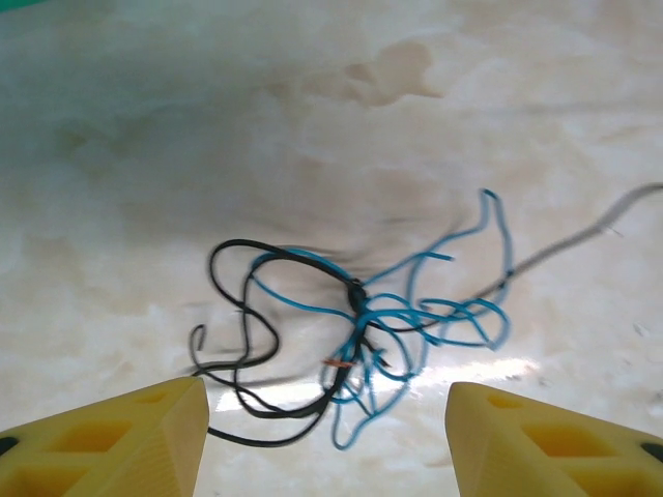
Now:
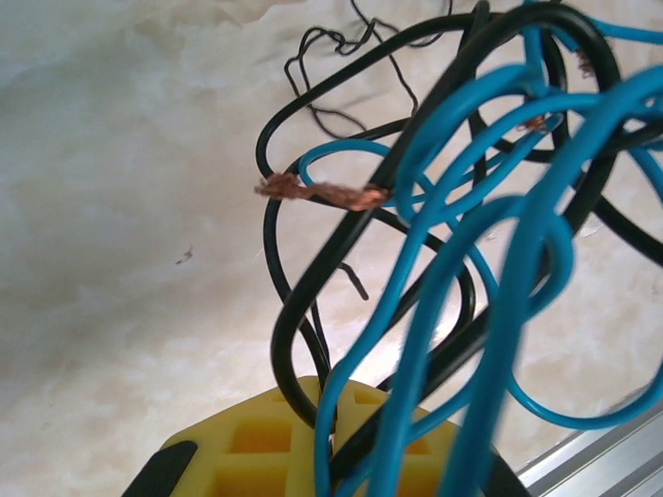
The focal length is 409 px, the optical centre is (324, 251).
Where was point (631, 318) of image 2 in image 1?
out of view
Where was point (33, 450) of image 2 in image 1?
hidden
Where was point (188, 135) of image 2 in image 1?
[284, 199]
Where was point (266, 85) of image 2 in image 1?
[372, 172]
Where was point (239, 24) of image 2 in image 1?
[367, 106]
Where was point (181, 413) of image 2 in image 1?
hidden
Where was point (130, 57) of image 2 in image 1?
[256, 114]
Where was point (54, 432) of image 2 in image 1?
hidden
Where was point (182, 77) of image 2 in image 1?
[297, 144]
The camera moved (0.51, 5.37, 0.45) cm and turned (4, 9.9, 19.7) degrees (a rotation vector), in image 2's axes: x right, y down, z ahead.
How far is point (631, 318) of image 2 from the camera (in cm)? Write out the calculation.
Same point in image 1: out of view, so can't triangulate
Depth by eye ≈ 23.5 cm
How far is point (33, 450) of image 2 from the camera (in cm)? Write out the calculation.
Same point in image 1: hidden, so can't triangulate
Depth by eye ≈ 16.5 cm
